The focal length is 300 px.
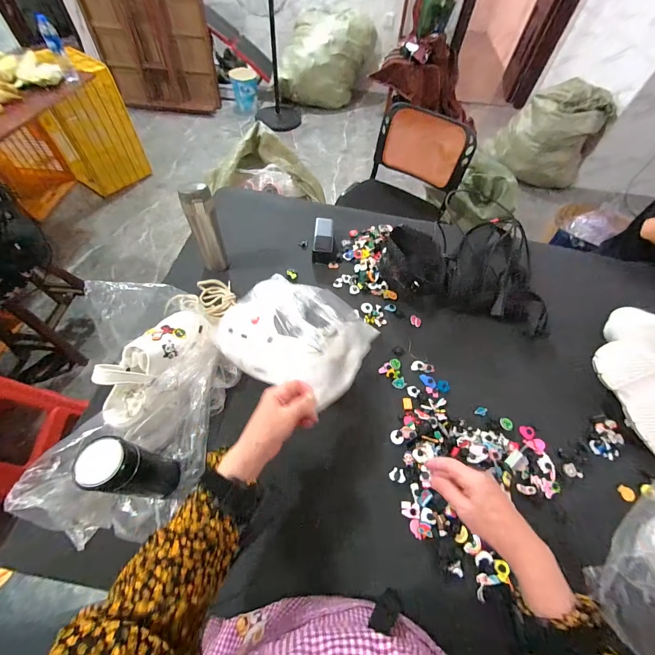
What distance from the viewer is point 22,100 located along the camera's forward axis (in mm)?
1449

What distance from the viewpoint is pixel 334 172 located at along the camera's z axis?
257.8 centimetres

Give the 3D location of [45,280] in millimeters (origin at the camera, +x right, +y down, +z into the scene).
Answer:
(-1324, -221, 1421)

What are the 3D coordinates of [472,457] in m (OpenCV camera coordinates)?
(0.278, 0.250, 0.582)

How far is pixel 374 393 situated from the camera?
2.165 ft

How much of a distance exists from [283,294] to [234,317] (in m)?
0.11

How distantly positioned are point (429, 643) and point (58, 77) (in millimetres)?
2482

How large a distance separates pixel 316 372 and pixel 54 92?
2.19m

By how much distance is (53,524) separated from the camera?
0.47 m

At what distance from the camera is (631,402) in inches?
24.90

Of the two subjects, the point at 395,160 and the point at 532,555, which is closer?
the point at 532,555

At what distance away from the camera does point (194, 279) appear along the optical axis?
2.742 ft

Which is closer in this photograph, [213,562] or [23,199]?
[213,562]

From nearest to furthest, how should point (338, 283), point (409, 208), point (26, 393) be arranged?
point (338, 283) < point (26, 393) < point (409, 208)

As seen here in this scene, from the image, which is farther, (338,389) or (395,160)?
(395,160)

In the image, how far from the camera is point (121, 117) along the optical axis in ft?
6.52

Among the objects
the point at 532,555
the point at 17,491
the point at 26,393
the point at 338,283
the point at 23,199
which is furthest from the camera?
the point at 23,199

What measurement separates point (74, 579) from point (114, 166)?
2316 millimetres

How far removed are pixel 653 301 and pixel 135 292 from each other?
56.60 inches

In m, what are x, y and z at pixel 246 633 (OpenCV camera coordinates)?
(-0.111, 0.423, 0.419)

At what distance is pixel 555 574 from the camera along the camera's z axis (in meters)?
0.32

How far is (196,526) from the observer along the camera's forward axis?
32.3cm

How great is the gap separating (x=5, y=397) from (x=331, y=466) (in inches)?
46.92
